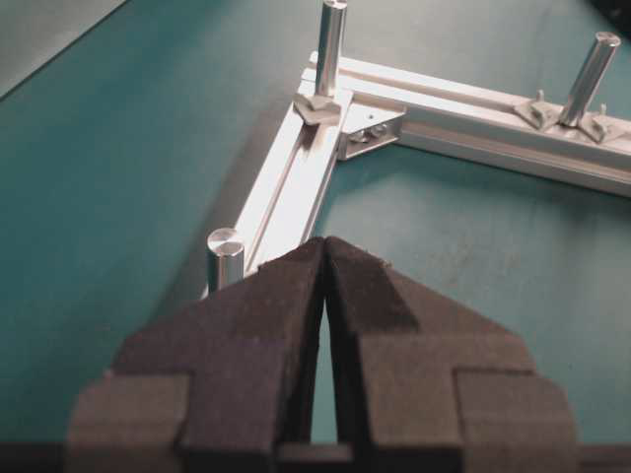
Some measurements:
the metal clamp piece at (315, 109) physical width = 2.4 cm
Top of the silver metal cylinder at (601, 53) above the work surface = 8.1 cm
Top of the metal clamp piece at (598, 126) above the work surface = 3.5 cm
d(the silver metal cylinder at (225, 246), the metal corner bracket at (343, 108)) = 17.3 cm
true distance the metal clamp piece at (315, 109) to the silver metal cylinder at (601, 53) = 14.5 cm
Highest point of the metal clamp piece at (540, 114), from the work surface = 3.5 cm
